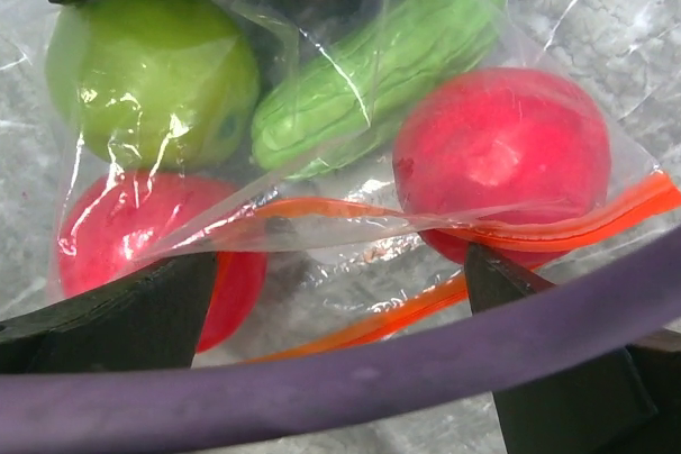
<question>With the camera looking straight north, which compass direction, west or east, leads from the green fruit @ (x=154, y=76) toward the red fruit @ (x=483, y=132)?</question>
<answer>east</answer>
<question>Is this statement false or true: the red fruit @ (x=483, y=132) is not to the left of the green fruit @ (x=154, y=76)?</question>
<answer>true</answer>
